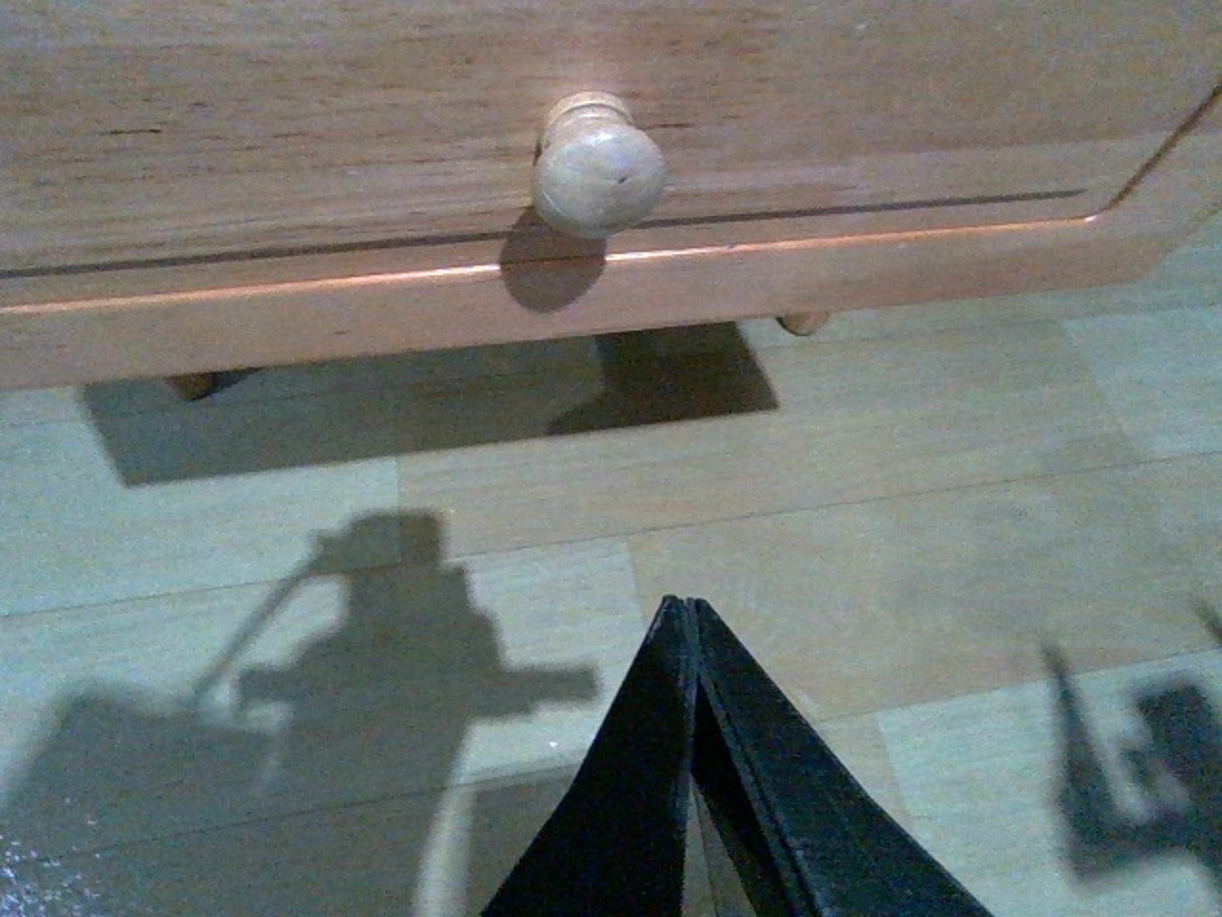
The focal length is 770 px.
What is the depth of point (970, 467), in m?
0.555
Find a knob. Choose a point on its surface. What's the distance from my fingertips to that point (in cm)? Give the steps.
Where the fingertips would meet: at (677, 630), depth ≈ 10.2 cm
Knob: at (598, 169), depth ≈ 14.0 cm
Ahead = object depth - fingertip depth = 14.0 - 10.2 = 3.8 cm
Right of the fingertips ≈ -1.1 cm
Down from the fingertips ≈ -7.7 cm
Straight-line distance = √(ahead² + right² + down²) = √(3.8² + (-1.1)² + (-7.7)²) = 8.7 cm
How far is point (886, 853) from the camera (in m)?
0.062
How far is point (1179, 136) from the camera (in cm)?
19.5
